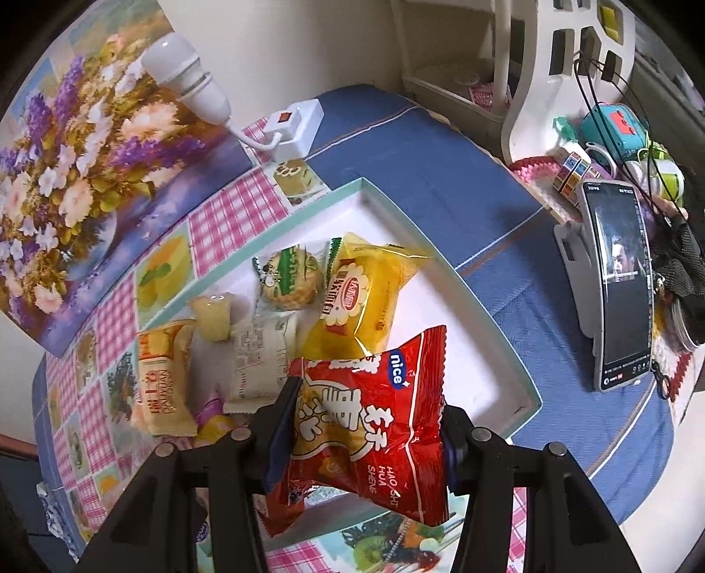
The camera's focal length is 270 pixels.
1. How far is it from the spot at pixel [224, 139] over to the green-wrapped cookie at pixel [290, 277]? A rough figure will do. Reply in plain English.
Close to 23 cm.
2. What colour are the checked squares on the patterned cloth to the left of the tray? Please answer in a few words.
Pink and white
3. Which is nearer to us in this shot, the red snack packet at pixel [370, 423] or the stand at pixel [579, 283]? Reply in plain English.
The red snack packet, it seems.
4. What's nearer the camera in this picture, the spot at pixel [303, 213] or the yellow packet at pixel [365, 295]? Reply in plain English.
The yellow packet at pixel [365, 295], I think.
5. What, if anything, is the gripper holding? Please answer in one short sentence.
The gripper is holding a red snack packet.
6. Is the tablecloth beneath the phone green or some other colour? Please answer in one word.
Blue
